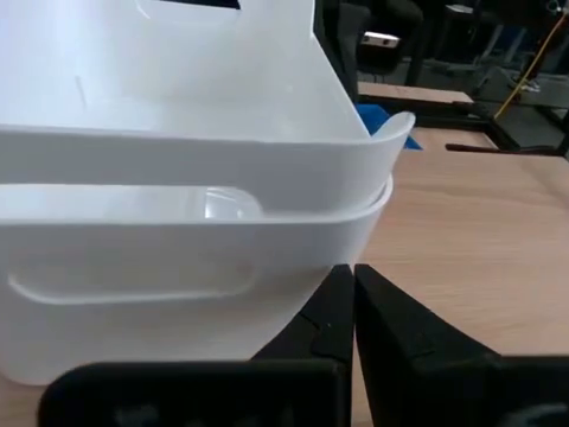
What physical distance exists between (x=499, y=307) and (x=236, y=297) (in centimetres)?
14.4

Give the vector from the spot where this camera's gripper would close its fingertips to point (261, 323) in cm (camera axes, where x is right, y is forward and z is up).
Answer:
(-2.8, 2.1, -1.8)

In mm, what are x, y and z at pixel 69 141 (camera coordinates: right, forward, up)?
(-44, 84, 15)

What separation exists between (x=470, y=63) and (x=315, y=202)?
401.6 centimetres

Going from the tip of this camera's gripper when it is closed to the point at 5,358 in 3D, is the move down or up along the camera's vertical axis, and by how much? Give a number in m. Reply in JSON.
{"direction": "down", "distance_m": 0.027}

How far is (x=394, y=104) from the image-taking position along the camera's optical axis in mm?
708

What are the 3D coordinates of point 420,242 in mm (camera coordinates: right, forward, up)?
(80, 220, -17)

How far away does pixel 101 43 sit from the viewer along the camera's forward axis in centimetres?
26.3

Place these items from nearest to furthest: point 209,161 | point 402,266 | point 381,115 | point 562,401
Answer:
1. point 562,401
2. point 209,161
3. point 402,266
4. point 381,115

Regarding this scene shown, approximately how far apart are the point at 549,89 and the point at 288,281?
4543 millimetres

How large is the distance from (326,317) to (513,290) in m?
0.172

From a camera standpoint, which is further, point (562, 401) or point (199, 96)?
point (199, 96)

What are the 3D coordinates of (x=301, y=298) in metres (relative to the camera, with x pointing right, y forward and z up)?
(0.006, 0.121, -0.027)

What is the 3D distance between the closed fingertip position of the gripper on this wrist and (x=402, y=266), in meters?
0.106

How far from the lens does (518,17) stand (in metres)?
2.236

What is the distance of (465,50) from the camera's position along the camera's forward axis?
132.78 inches

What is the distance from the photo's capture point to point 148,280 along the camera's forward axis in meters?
0.108

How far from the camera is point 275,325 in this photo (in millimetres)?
130

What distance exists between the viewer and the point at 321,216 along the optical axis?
102mm

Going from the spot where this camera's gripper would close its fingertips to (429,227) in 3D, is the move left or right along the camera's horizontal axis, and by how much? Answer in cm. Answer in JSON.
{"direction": "right", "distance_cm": 7.0}

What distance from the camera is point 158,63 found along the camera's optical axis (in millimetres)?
287

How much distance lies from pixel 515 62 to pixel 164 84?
4.040 metres

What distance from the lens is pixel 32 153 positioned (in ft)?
0.278

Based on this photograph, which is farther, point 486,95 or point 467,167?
point 486,95

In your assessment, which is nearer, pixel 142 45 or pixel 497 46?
pixel 142 45

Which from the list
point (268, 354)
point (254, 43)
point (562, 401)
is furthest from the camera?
point (254, 43)
